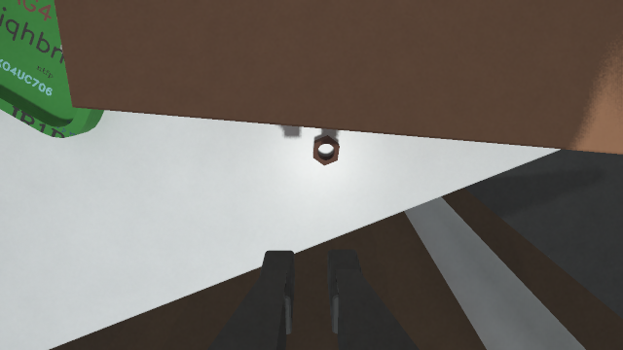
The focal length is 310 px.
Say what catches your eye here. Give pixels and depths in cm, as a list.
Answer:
- nut (329, 158): 19.8 cm

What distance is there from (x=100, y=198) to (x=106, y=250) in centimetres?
4.3

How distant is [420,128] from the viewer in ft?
0.33

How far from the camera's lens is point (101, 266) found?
0.781ft

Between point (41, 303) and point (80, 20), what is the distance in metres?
0.27

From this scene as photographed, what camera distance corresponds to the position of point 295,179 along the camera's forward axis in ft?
0.69

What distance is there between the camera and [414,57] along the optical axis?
94 mm

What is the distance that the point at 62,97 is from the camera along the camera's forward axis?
7.59 inches

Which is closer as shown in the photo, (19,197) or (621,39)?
(621,39)

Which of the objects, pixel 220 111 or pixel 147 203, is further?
pixel 147 203

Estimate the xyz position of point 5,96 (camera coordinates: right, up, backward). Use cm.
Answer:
(-18.5, 4.7, -18.6)

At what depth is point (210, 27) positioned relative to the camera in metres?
0.09

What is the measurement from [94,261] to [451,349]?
0.49 metres

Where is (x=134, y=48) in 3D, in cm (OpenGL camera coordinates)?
(-5.4, 3.9, -9.4)

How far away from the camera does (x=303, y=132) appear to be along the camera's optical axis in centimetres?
20.0

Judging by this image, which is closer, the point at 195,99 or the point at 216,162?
the point at 195,99

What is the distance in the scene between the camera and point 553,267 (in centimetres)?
51.8

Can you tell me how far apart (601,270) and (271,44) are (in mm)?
1342
